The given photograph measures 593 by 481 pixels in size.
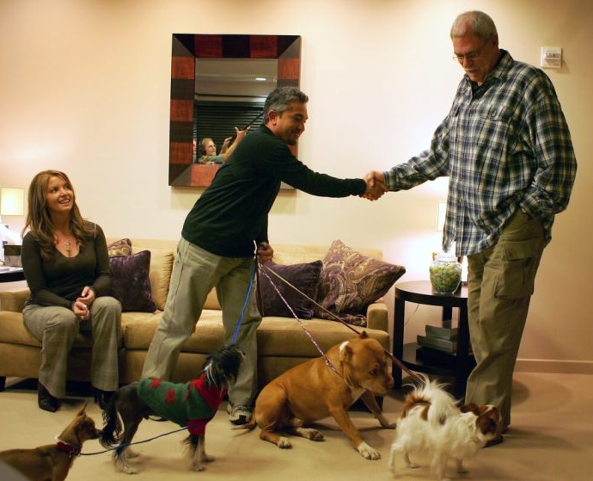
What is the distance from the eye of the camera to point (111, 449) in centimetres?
214

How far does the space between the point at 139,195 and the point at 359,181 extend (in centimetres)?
187

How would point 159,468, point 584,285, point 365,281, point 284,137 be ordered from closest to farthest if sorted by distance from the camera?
point 159,468
point 284,137
point 365,281
point 584,285

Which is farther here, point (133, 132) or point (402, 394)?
point (133, 132)

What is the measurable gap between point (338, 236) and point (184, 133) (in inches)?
49.1

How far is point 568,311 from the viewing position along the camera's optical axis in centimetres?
384

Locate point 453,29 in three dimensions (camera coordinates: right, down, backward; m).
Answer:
(0.64, -0.87, -2.38)

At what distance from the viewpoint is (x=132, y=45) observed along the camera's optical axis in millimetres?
3947

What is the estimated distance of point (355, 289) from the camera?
3.23 metres

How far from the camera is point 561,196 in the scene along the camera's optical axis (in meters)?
2.30

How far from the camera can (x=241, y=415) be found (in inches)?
106

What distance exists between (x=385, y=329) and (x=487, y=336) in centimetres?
69

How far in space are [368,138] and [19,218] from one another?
8.24ft

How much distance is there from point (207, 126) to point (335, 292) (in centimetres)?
148

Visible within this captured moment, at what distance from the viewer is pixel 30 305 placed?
2968 millimetres

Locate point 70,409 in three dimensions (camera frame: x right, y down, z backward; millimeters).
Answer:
(-1109, 828, -2852)

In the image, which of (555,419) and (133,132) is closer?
(555,419)

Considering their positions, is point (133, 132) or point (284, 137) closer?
point (284, 137)

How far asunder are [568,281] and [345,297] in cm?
164

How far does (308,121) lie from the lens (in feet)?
12.8

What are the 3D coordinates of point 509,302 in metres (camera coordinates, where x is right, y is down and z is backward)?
(0.89, 0.26, -2.42)

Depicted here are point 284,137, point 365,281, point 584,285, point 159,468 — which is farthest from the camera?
point 584,285

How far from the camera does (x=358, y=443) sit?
2401 millimetres
